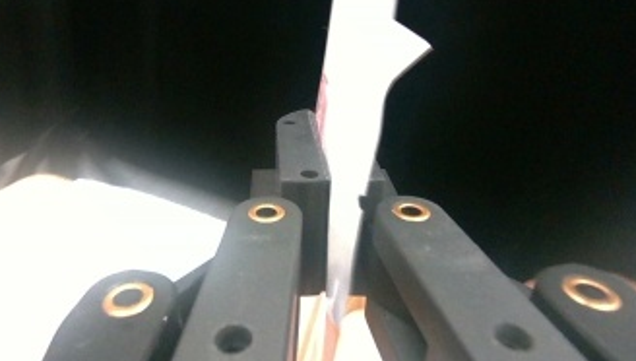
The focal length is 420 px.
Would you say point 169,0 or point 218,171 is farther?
point 218,171

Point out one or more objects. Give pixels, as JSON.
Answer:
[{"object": "pouch", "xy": [357, 109]}]

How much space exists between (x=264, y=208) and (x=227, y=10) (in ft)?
3.781

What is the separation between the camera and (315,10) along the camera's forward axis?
1057 millimetres

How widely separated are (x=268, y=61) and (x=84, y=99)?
65.9 cm

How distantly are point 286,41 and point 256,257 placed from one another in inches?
43.82

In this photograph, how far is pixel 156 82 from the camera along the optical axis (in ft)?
4.103

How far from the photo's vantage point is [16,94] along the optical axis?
3.919 feet

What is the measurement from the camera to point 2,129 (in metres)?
1.219

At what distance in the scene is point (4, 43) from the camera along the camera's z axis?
1110mm

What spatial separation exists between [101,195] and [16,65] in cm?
106.9

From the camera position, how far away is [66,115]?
1272 mm

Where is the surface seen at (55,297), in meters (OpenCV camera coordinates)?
(-0.193, 0.086, 0.298)

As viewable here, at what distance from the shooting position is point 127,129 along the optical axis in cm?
135.5

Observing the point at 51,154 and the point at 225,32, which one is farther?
the point at 51,154

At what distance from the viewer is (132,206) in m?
0.390

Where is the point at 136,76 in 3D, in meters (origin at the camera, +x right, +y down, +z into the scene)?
(-0.566, -0.323, 1.258)

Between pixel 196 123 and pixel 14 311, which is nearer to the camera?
pixel 14 311
